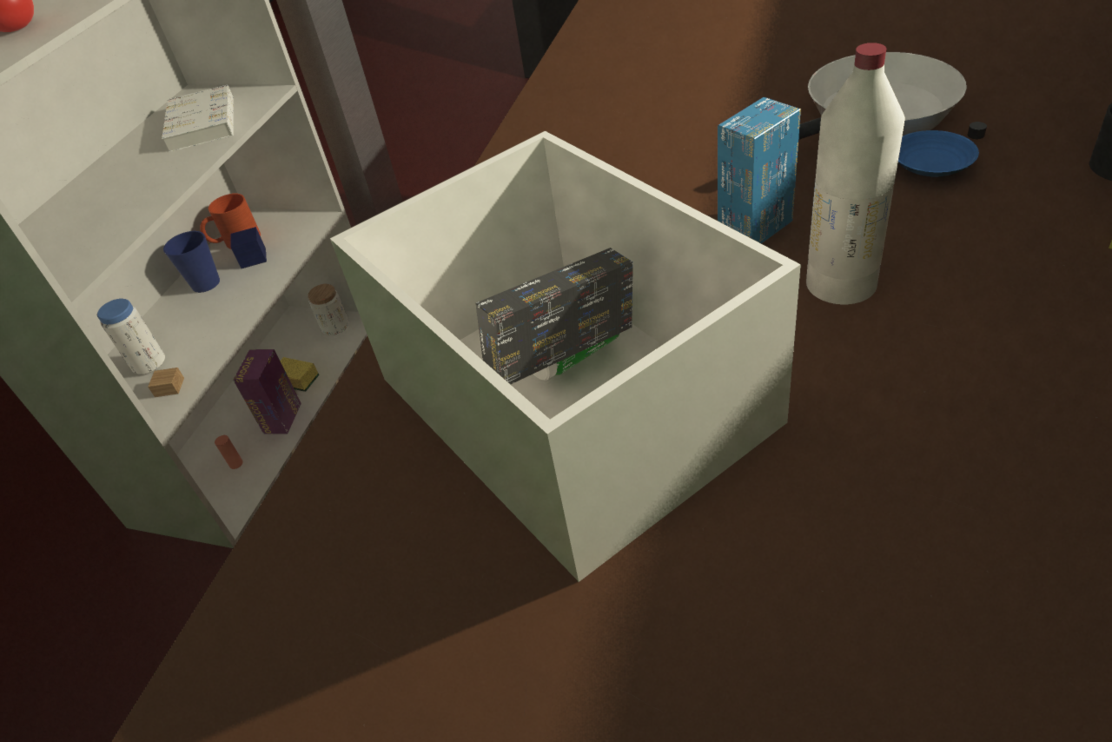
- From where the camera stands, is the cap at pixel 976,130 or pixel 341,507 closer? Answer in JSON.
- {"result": "pixel 341,507"}
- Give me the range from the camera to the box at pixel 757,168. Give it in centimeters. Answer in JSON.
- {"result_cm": 108.1}
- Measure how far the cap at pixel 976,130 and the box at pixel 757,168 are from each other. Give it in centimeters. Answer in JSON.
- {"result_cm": 44.2}
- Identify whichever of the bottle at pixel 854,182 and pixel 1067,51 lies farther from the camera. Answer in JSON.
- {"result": "pixel 1067,51"}
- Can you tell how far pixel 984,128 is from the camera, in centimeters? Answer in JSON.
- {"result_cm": 127.8}
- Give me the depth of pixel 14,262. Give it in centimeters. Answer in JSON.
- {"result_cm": 123.9}
